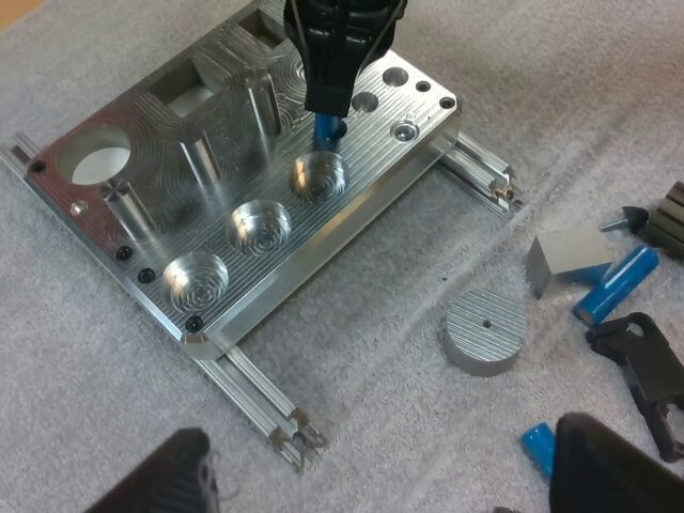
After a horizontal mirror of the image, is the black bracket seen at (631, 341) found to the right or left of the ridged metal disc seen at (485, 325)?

left

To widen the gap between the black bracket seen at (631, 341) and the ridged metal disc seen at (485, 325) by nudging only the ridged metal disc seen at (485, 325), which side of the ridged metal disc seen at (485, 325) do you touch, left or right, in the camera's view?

right

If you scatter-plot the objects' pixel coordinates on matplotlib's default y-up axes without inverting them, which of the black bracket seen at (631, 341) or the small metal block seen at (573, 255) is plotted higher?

the black bracket

